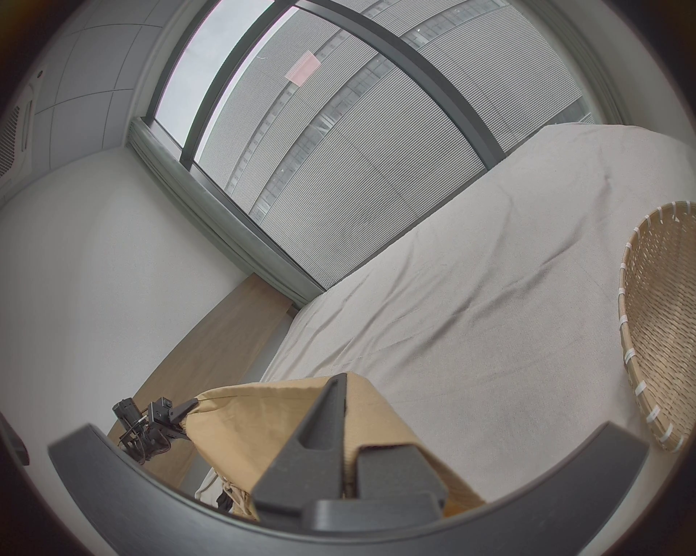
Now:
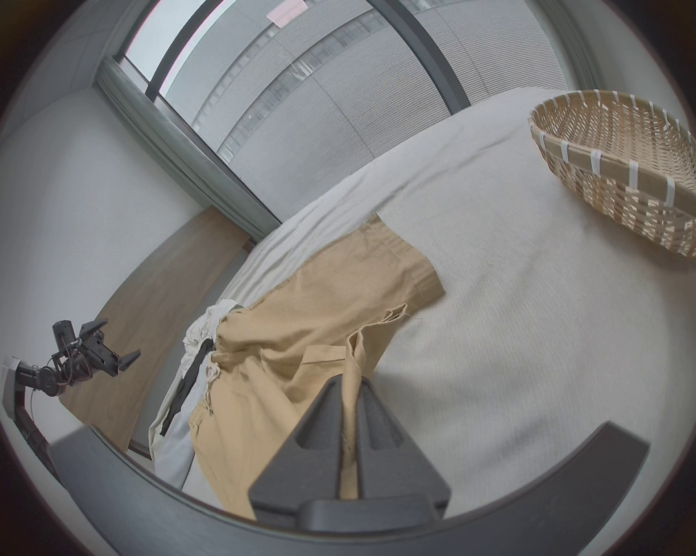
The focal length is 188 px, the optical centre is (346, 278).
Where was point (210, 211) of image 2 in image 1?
[254, 278]
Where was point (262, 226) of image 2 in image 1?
[304, 292]
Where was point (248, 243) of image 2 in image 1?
[291, 309]
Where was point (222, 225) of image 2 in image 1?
[265, 293]
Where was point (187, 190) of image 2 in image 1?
[229, 258]
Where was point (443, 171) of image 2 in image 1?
[509, 290]
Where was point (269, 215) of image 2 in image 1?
[310, 282]
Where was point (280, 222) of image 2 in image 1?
[321, 288]
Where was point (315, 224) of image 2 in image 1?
[367, 322]
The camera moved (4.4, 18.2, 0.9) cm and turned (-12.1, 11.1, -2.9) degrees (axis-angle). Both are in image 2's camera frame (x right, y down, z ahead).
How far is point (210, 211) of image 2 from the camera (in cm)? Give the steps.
In image 1: (254, 278)
Lens distortion: too large to triangulate
Estimated depth ≈ 113.3 cm
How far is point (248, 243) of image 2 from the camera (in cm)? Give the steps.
In image 1: (291, 309)
Lens distortion: too large to triangulate
Estimated depth ≈ 131.6 cm
